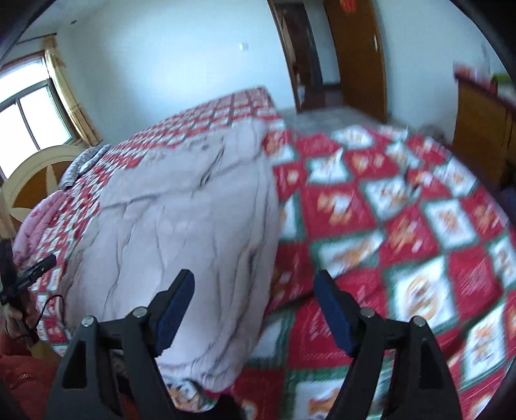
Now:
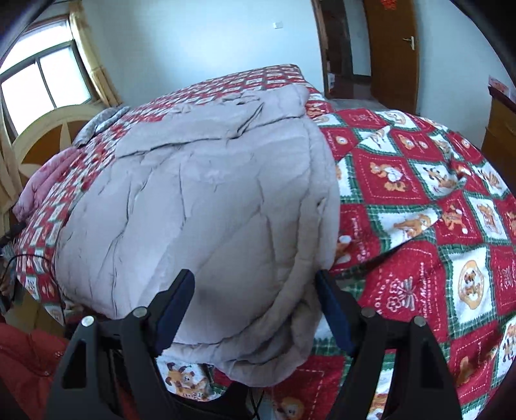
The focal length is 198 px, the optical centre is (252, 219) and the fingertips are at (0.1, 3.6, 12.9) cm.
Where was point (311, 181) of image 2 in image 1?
[250, 235]
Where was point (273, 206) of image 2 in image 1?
[222, 259]
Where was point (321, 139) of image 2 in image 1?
[269, 184]
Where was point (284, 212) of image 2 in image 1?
[228, 265]
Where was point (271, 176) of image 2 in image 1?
[222, 229]
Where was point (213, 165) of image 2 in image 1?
[181, 218]
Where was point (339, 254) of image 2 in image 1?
[276, 293]
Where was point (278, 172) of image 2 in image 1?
[228, 228]
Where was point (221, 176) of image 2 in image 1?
[188, 229]
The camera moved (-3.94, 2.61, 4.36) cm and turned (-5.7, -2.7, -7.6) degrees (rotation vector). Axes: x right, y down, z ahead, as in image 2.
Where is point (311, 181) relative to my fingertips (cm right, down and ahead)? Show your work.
Match in image 1: (250, 235)
Lens distortion: small
Without the rotation = (250, 235) rotated by (5.7, 2.7, 7.6) degrees = (259, 216)
Shift in x = 259 - 311 = -52 px
Pixels from centre = 259 - 252 = 7 px
Depth = (focal length × move right - pixels from centre × move ahead) / shift = (198 × (-3.94) - 7 × 4.36) / (-52) = (-780.12 - 30.52) / (-52) = -810.64 / (-52) = 15.6 cm
Right of the camera ≈ 4.8 cm
Down from the camera ≈ -3.2 cm
From the fingertips = (right, down, depth) - fingertips = (4.8, -3.2, 15.6) - (0.1, 3.6, 12.9) = (4.7, -6.8, 2.7) cm
Would the fingertips close on that exact spot? no
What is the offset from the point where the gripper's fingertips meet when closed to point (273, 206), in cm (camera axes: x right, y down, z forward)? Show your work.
Match in image 1: (222, 259)
Lens distortion: small
Without the rotation = (222, 259) rotated by (5.7, 2.7, 7.6) degrees = (228, 235)
Shift in x = 228 - 273 = -45 px
Pixels from centre = 228 - 252 = -24 px
Depth = (focal length × move right - pixels from centre × move ahead) / shift = (198 × (-3.94) - (-24) × 4.36) / (-45) = (-780.12 - (-104.64)) / (-45) = -675.48 / (-45) = 15.0 cm
Right of the camera = (x - centre x) × depth / focal length = (273 - 252) × 15.0 / 198 = 1.6 cm
Down from the camera = (y - centre y) × depth / focal length = (206 - 219) × 15.0 / 198 = -1.0 cm
From the fingertips = (right, down, depth) - fingertips = (1.6, -1.0, 15.0) - (0.1, 3.6, 12.9) = (1.5, -4.6, 2.1) cm
Would the fingertips close on that exact spot? no
